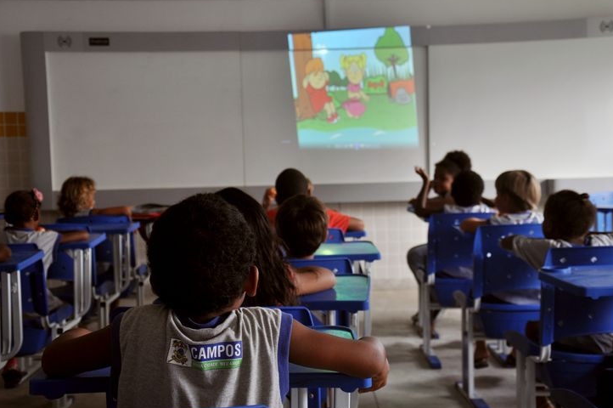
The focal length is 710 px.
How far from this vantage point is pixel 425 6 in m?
6.28

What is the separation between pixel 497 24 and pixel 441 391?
3750 millimetres

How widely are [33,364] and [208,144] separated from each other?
2697mm

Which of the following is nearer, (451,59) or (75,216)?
(75,216)

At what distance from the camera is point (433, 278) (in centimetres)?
400

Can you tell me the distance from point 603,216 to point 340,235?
262cm

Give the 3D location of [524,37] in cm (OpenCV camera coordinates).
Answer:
(191, -145, 623)

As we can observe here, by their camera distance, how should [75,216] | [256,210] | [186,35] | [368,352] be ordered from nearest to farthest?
1. [368,352]
2. [256,210]
3. [75,216]
4. [186,35]

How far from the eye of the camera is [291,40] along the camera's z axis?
6.18 meters

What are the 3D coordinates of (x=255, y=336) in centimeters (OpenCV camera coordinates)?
(-9, 24, 128)

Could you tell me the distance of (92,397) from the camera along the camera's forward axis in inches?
144

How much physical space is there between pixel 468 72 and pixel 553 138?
959 millimetres

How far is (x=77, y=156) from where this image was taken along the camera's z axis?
6174 mm

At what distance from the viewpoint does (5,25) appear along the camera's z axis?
19.9ft

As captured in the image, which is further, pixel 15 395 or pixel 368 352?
pixel 15 395

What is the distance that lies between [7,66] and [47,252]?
322 cm

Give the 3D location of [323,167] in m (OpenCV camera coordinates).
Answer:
(0.16, -0.33, 6.35)

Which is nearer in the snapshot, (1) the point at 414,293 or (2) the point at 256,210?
(2) the point at 256,210

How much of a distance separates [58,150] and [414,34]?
3256 millimetres

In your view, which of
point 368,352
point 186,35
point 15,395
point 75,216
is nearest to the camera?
point 368,352

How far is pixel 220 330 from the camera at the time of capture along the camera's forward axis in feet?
4.13

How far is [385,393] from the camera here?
3.61m

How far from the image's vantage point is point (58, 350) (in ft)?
4.61
